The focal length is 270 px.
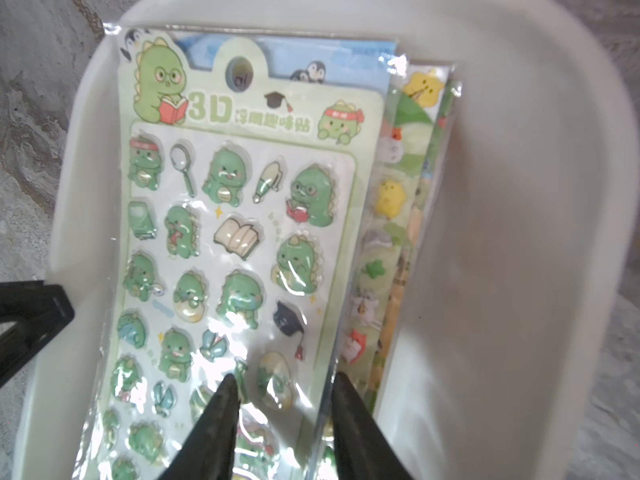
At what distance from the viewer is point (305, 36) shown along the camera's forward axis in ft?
0.27

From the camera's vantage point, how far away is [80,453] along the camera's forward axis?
0.11 meters

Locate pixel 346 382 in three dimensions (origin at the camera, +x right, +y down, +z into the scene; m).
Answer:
(0.008, 0.043, 0.088)

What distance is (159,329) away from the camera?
10.0 cm

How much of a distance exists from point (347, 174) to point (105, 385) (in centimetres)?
13.1

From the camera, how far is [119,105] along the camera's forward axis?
93mm

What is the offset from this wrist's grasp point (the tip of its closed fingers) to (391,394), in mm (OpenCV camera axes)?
(44, 19, 40)

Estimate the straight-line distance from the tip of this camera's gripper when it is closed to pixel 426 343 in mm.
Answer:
70

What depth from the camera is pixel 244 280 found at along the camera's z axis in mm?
93

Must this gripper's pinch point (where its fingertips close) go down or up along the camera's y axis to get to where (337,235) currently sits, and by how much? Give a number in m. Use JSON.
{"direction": "up", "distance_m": 0.051}

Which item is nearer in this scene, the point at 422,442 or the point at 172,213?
the point at 172,213

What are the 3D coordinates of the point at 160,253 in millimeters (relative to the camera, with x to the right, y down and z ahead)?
(-62, 5, 98)

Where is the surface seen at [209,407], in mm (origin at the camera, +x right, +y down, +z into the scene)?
(-32, 45, 75)

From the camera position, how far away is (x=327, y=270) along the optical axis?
0.09m

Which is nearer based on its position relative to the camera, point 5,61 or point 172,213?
point 172,213

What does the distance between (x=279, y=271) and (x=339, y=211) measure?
0.090 ft

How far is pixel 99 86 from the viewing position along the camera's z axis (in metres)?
0.09

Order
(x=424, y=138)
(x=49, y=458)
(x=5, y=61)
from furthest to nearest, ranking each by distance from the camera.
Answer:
1. (x=5, y=61)
2. (x=49, y=458)
3. (x=424, y=138)

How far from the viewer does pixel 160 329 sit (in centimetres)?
10.0

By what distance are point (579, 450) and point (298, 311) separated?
0.13m

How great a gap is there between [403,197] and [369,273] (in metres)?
0.03

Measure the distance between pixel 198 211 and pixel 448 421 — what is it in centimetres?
13.9

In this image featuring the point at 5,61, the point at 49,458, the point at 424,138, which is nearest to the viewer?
the point at 424,138

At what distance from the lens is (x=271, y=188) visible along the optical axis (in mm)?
87

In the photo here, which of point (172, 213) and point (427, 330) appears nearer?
point (172, 213)

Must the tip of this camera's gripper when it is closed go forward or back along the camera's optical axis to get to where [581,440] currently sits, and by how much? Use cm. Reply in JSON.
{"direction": "forward", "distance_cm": 2.7}

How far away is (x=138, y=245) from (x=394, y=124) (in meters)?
0.10
